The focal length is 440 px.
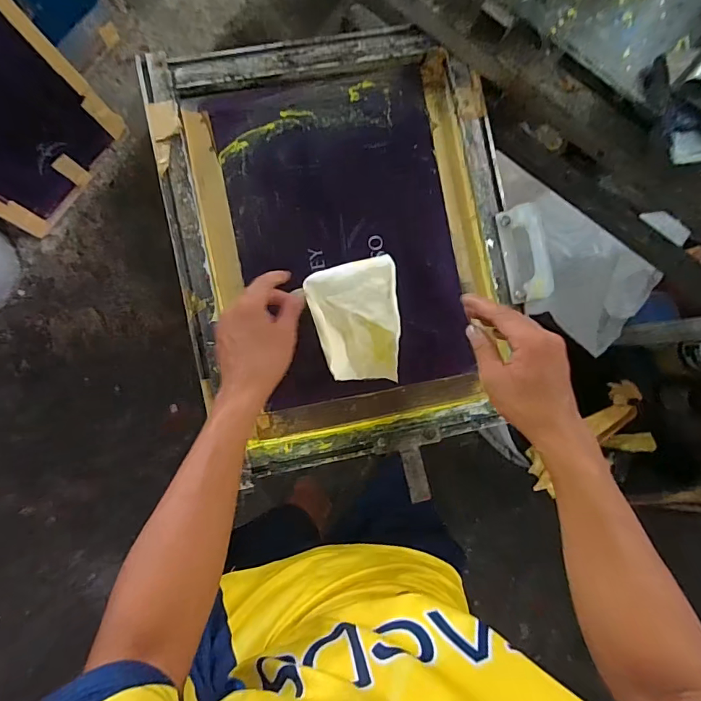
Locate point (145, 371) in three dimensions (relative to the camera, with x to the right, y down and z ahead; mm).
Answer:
(-602, 61, 1302)

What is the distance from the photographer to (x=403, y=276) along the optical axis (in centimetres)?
59.8

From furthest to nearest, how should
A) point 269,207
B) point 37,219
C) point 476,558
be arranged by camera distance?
point 476,558 > point 37,219 > point 269,207

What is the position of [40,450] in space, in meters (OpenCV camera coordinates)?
(-0.891, 0.286, 1.275)

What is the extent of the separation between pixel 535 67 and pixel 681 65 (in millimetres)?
150

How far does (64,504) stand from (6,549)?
7.99 inches

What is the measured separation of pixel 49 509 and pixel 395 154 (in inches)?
52.99

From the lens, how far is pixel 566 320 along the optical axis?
0.841 meters

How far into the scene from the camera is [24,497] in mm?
1263

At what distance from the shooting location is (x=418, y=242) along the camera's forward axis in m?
0.594

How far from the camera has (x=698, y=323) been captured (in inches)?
29.00

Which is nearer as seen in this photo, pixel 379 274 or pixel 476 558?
pixel 379 274

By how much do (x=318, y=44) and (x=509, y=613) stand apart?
1453 millimetres

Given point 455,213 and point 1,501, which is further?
point 1,501

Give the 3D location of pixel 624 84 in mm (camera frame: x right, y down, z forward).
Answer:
(306, -297, 496)

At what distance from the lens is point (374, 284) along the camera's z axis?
0.529 metres

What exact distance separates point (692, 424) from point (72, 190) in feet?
5.588

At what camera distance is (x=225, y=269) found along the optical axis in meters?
0.570

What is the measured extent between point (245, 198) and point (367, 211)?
160 mm

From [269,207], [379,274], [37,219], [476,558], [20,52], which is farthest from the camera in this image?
[476,558]

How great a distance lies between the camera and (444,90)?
0.594 m

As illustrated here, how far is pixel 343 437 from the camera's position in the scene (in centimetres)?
56.2

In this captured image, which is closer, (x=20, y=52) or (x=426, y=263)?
(x=426, y=263)
